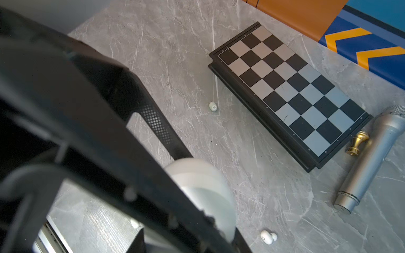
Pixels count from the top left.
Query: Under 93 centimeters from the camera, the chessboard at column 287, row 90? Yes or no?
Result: Yes
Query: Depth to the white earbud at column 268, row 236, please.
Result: The image puts the white earbud at column 268, row 236 at a depth of 31.1 centimeters.
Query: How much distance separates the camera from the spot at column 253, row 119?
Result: Judging by eye, the spot at column 253, row 119 is 40.9 centimeters from the camera.
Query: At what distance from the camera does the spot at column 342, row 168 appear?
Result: Relative to the camera, the spot at column 342, row 168 sits at a depth of 37.4 centimeters.
